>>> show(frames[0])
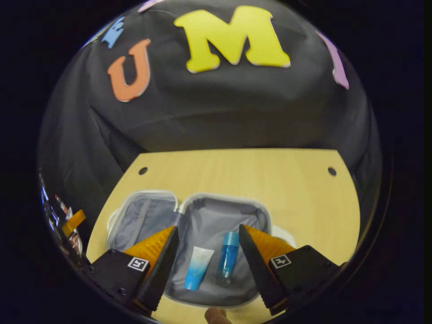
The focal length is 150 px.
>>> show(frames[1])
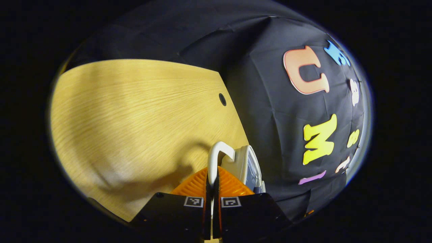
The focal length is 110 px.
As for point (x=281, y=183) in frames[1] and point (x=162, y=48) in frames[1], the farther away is point (x=281, y=183) in frames[1].
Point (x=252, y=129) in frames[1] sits 0.50 metres from the camera.
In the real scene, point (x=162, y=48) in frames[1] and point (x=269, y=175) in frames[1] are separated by 1.03 metres, point to point.
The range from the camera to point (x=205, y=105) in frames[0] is 0.50 metres.
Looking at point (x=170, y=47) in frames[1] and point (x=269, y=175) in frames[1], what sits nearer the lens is point (x=170, y=47) in frames[1].
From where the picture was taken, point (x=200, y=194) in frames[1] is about 0.08 metres away.
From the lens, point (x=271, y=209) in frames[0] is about 0.36 metres away.
